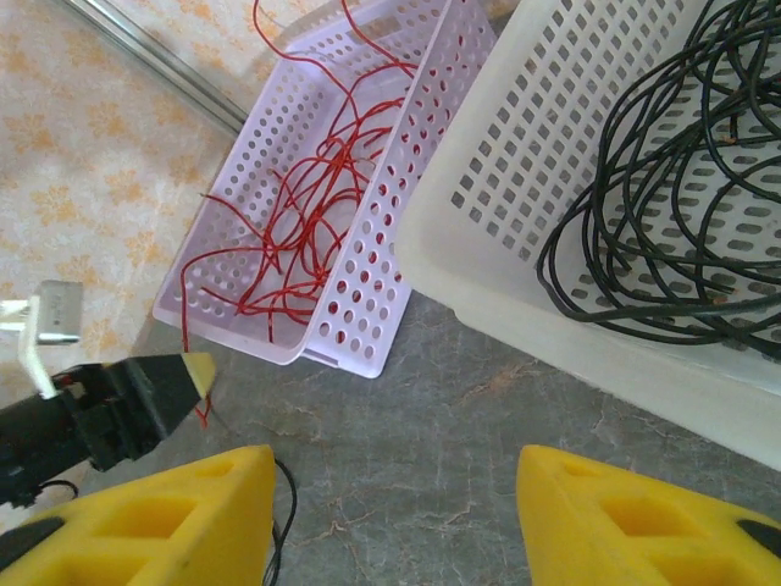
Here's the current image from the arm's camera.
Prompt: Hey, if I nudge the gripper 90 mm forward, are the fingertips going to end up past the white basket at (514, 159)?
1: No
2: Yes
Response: 1

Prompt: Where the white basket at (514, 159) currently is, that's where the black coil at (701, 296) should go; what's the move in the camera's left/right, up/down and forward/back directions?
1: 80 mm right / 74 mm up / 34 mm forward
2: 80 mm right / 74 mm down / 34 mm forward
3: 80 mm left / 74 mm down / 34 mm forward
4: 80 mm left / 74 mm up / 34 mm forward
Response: 4

